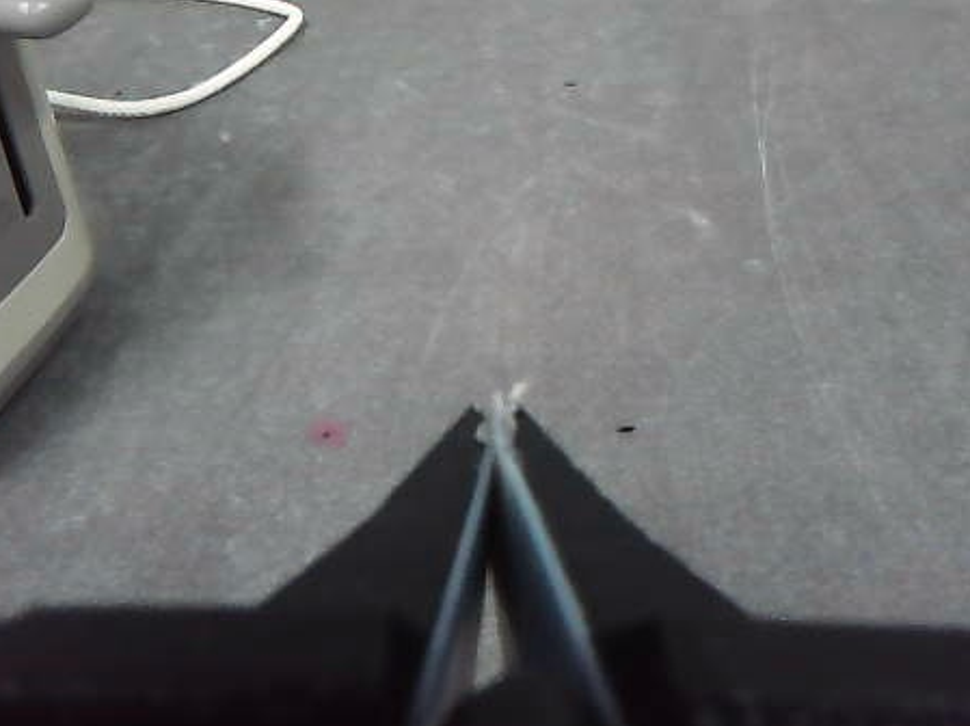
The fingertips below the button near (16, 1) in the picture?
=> Yes.
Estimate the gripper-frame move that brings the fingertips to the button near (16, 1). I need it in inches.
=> Left 4.8 inches, up 1.5 inches and forward 5.3 inches.
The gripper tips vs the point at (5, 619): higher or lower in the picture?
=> Higher.
